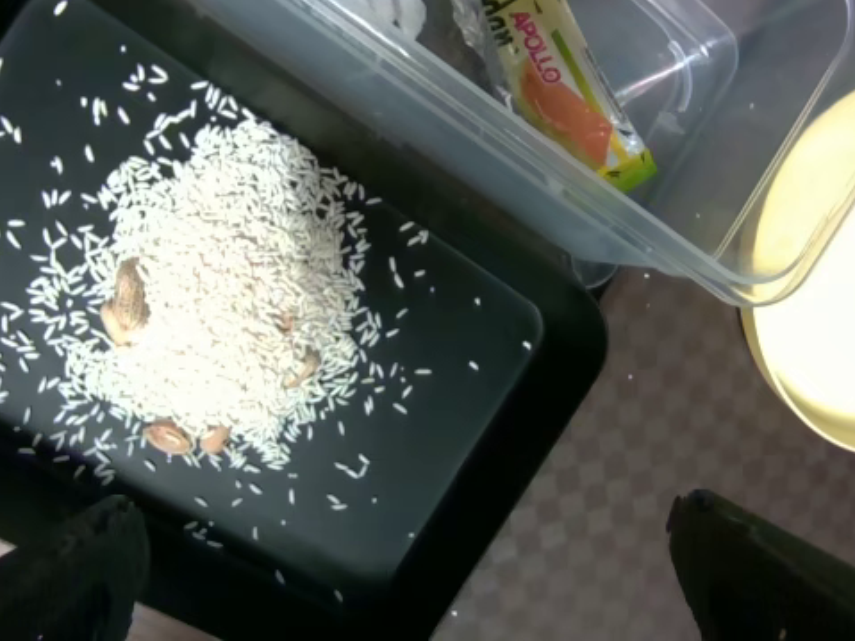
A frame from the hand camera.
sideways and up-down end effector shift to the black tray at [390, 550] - left: 0.6cm / down: 14.0cm
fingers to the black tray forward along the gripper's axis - 12.2cm
